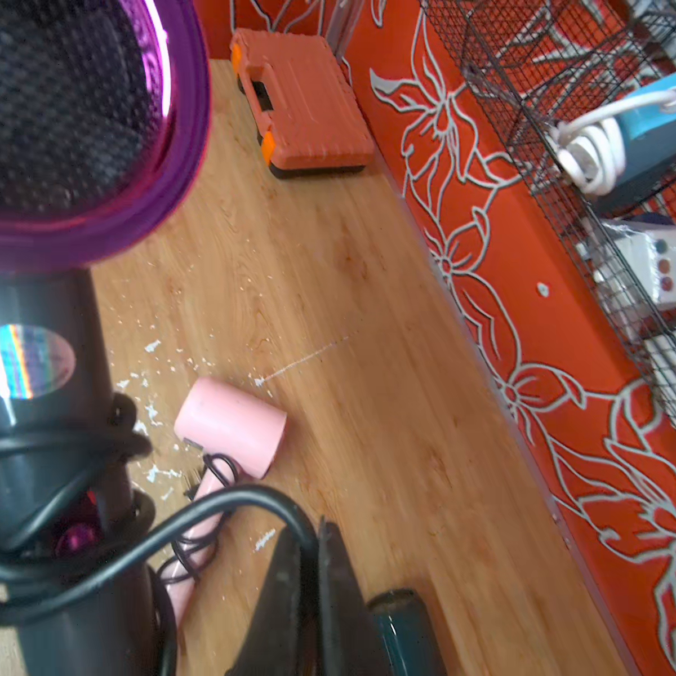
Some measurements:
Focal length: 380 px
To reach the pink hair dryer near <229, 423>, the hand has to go left.
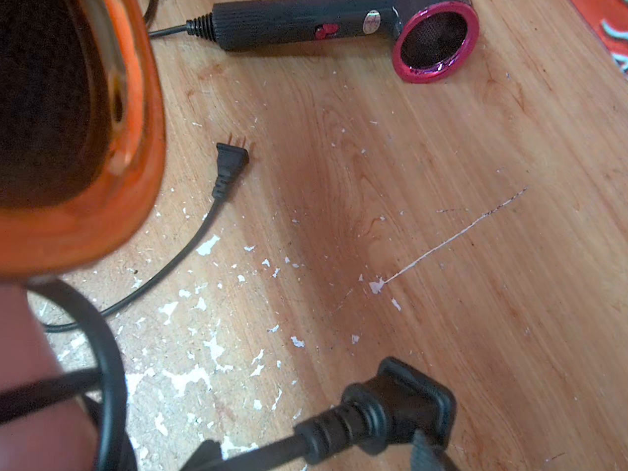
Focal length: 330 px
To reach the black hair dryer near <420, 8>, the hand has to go right.
